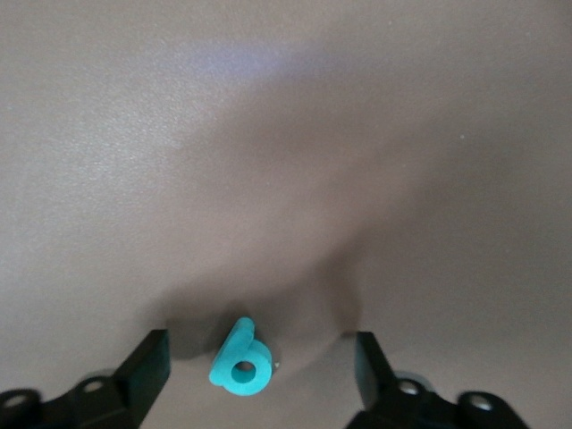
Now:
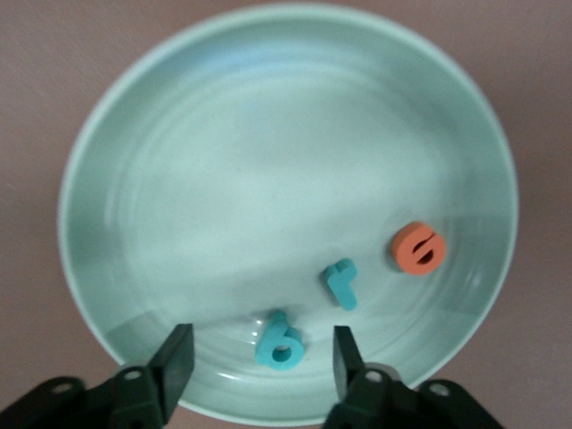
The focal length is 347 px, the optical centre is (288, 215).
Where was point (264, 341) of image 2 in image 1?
moved
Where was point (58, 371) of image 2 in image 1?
[519, 113]
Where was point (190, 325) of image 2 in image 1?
on the gripper
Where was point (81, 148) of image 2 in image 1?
out of view
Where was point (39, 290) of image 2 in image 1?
out of view
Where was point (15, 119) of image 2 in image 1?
out of view
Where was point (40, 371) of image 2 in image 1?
[494, 122]
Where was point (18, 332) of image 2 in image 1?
[462, 56]
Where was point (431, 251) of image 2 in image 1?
out of view
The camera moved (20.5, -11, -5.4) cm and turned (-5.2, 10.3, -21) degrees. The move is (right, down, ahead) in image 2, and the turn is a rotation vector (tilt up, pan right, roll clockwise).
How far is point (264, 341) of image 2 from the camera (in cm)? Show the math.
Match in image 1: it moved, so can't triangulate
Depth ≈ 18.7 cm
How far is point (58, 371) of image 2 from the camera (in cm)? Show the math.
Match in image 1: (519, 113)
Lens distortion: small
With the camera's turn undone = (519, 113) rotated by (5.2, -10.3, 21) degrees = (466, 163)
Parallax in x = 466 − 58 = 408 px
Pixels from centre = 466 − 288 = 178 px
Depth = (focal length × move right − pixels from centre × move ahead) / parallax = (347 × 20.5 − 178 × (-5.4)) / 408 = (7113.5 − (-961.2)) / 408 = 8074.7 / 408 = 19.8 cm
